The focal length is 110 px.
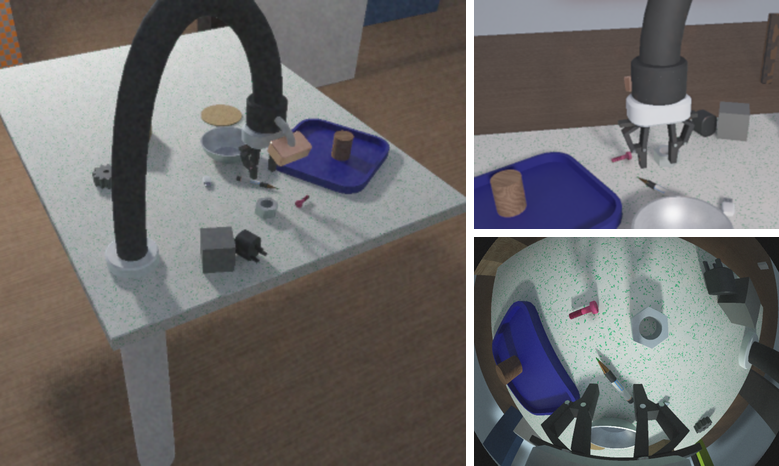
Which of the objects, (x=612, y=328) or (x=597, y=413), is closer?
(x=612, y=328)

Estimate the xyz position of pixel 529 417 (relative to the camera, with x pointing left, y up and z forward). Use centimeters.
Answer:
(33.8, -22.7, 20.8)

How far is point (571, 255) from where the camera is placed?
3.46 inches

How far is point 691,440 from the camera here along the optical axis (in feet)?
0.88

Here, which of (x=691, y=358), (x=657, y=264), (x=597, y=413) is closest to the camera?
(x=657, y=264)

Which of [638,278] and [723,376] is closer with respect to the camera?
[638,278]

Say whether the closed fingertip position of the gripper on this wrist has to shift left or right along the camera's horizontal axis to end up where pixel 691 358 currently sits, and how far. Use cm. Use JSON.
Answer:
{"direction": "right", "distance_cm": 11.0}

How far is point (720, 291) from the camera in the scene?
7.7 cm

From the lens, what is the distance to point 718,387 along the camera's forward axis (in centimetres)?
16.7

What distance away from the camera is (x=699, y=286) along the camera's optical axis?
0.345 ft

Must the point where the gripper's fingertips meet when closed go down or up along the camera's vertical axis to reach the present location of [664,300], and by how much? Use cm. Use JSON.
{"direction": "up", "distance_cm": 10.1}

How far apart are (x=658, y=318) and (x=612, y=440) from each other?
261 millimetres

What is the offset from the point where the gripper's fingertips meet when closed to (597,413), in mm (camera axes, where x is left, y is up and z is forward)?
(44, -76, 67)

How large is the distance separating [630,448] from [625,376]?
0.30 m

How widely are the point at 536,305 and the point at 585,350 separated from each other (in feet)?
0.35

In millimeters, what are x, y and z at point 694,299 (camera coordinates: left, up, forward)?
(-93, 70, 112)

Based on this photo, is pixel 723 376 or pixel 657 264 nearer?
pixel 657 264

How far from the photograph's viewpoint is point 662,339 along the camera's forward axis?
0.11 meters

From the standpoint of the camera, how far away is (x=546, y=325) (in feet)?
0.39

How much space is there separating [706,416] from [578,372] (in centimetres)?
33.9

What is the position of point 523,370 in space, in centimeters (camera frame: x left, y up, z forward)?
(20.7, -3.8, 14.1)

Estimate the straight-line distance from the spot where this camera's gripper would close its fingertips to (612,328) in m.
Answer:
0.07

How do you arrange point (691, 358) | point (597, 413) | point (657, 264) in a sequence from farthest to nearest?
point (597, 413) > point (691, 358) > point (657, 264)

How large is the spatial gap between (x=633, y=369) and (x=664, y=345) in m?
0.05

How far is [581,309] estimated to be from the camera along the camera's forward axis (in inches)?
4.17

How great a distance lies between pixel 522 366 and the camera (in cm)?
13.8

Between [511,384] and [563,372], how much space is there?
0.21 metres
